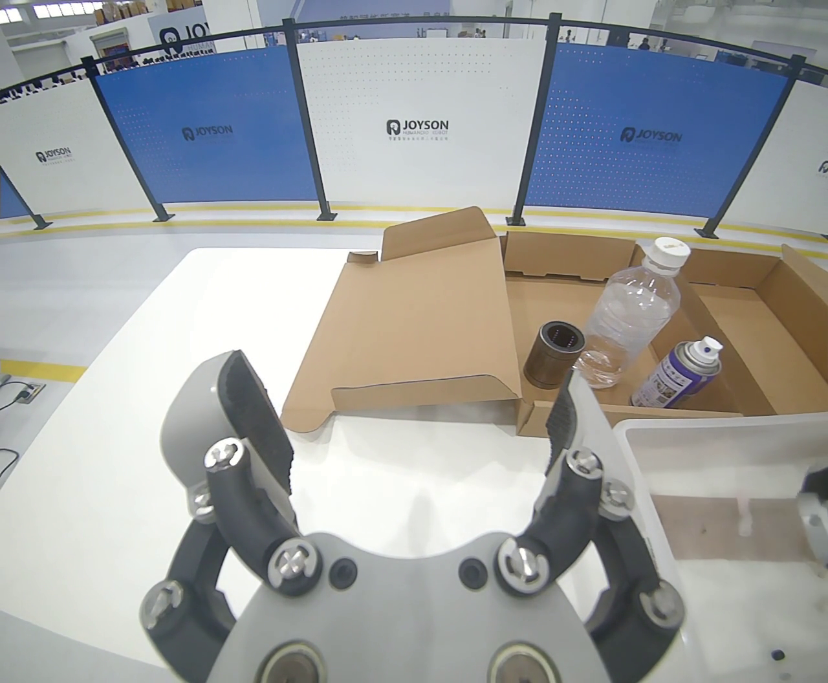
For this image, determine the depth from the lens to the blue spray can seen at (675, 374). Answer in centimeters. 29.3cm
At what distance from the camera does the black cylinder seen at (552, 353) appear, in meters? 0.334m
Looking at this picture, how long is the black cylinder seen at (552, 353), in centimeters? 8.3cm
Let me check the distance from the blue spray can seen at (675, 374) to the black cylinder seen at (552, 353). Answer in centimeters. 11.6cm
